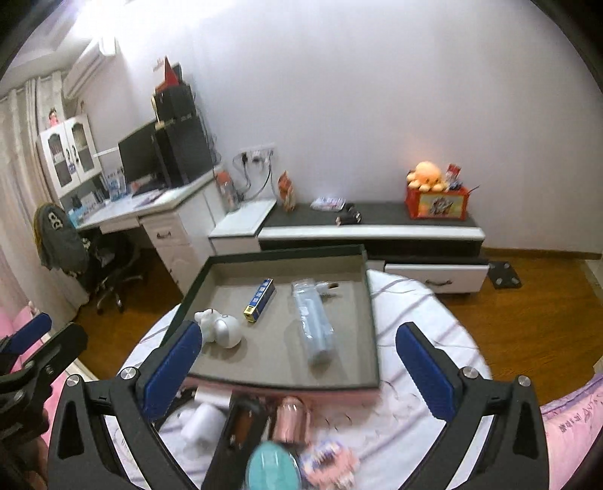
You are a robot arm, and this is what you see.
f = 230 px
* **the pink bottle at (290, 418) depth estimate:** 19cm
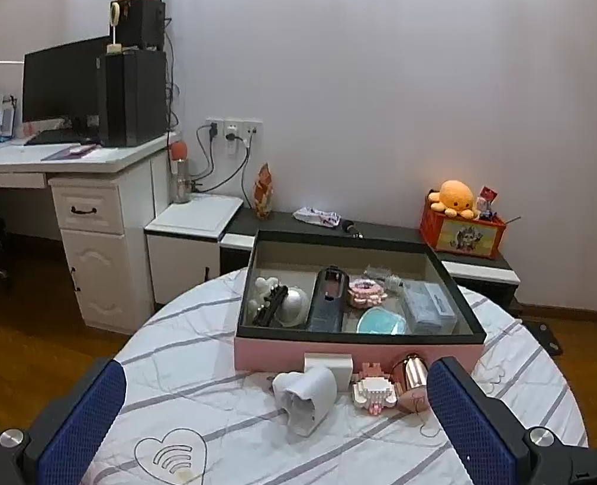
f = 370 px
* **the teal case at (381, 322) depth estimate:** 41cm
